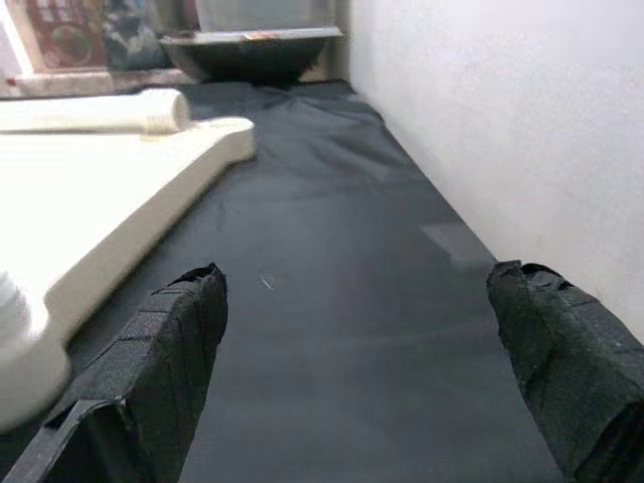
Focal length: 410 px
Out of the dark bowl near (253, 51) and the surface at (22, 372), closest to the camera is the surface at (22, 372).
From the camera's viewpoint, the closer of the surface at (595, 201) and the surface at (434, 157) is the surface at (595, 201).
The depth of the surface at (403, 95) is 550mm.
